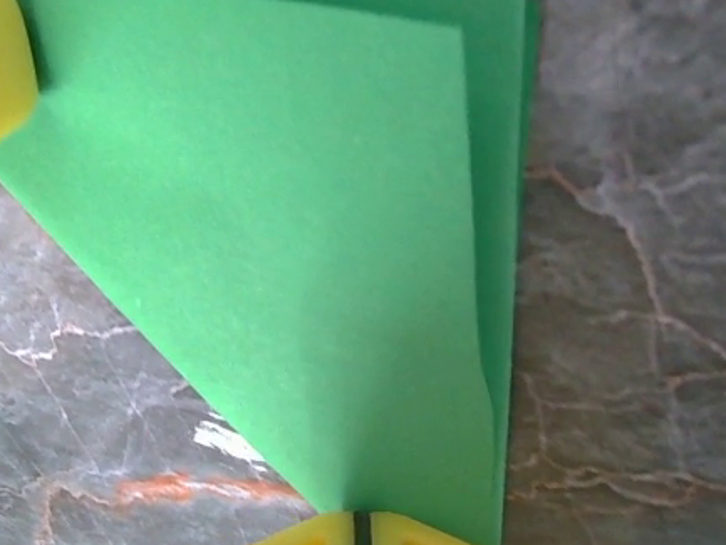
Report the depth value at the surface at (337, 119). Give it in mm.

66 millimetres

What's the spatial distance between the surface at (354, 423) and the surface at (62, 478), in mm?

74 millimetres

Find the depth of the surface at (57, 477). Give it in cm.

12.5 centimetres

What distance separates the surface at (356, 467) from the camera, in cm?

8.6 centimetres

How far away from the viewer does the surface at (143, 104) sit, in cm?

7.5 centimetres

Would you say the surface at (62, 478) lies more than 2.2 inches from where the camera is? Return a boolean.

true

